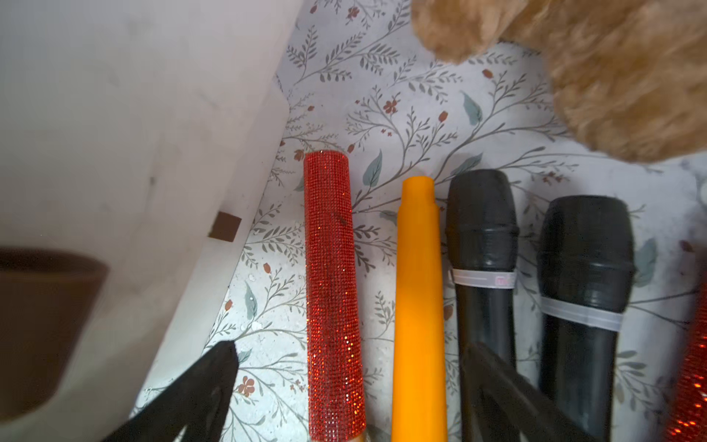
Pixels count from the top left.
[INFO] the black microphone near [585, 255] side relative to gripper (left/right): right
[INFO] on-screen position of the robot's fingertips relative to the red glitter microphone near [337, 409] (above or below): above
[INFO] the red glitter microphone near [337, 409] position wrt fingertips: 1.0 cm to the left / 9.1 cm down / 3.0 cm forward
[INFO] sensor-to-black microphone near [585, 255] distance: 14.0 cm
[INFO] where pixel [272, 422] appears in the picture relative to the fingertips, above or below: below
